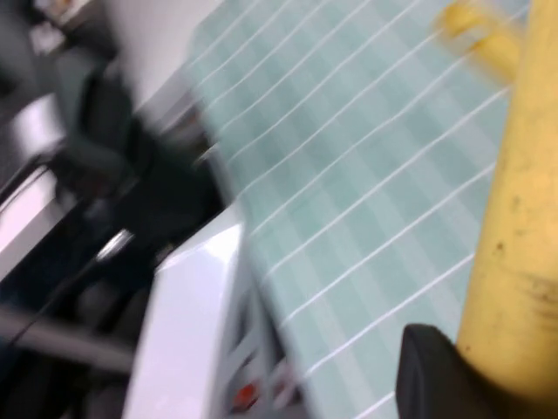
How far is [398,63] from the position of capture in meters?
0.450

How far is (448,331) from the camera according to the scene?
34.0cm

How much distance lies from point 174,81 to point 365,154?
13.62 inches

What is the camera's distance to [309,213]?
44.4 centimetres

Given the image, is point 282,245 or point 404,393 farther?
point 282,245

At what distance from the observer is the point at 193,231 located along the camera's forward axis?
1.784 ft

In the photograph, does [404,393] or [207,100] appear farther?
[207,100]

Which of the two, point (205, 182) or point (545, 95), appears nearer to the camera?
point (545, 95)

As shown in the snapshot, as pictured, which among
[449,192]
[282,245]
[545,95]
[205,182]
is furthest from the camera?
[205,182]

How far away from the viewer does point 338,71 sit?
489 mm

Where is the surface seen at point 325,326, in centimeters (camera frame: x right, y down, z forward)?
(3.6, 7.7, 39.1)

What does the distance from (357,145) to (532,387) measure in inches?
14.17

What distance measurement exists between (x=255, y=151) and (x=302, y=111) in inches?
2.32

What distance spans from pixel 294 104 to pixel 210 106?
12.2 cm

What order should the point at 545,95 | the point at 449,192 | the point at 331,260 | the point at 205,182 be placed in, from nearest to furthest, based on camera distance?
the point at 545,95
the point at 449,192
the point at 331,260
the point at 205,182

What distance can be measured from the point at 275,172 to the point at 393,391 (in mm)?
225

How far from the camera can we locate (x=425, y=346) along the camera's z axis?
101mm

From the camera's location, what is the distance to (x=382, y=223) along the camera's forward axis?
39.7 cm

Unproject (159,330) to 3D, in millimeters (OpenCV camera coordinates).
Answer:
(-118, 109, 529)

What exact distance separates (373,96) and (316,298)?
0.591 feet

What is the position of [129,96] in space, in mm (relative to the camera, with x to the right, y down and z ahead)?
(-123, -104, 442)

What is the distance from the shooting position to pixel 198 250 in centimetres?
53.0

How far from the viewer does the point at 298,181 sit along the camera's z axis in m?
0.466
